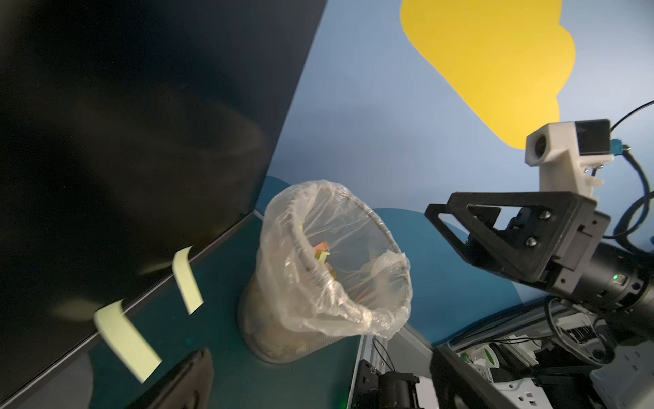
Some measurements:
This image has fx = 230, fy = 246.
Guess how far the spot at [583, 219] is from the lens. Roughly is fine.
16 cm
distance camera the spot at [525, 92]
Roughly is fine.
41 cm
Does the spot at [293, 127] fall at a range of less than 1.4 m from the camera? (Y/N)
Y
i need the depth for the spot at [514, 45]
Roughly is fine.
39 cm
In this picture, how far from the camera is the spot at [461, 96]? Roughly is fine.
44 cm
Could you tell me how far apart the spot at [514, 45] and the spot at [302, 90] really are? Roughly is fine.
40 cm
